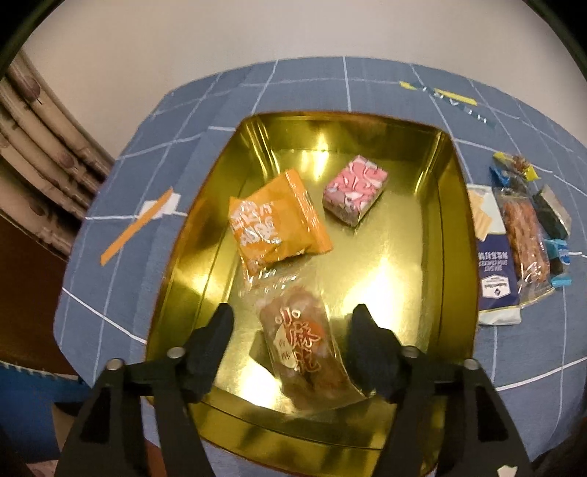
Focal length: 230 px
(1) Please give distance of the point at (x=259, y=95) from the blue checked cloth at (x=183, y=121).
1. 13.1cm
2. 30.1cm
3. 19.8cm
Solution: 1
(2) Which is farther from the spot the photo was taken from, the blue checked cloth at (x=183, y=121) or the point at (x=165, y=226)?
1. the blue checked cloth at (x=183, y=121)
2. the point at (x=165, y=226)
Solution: 1
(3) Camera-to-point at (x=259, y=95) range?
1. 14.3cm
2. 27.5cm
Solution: 2
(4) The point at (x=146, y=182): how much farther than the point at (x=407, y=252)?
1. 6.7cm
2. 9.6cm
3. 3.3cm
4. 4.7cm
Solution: 2
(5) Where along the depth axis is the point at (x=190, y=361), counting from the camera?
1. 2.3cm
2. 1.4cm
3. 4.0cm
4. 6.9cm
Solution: 4
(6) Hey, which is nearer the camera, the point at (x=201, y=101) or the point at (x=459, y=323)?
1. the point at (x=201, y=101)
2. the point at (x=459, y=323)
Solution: 2
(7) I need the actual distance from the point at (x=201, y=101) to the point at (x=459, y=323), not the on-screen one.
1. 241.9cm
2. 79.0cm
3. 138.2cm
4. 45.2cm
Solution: 4
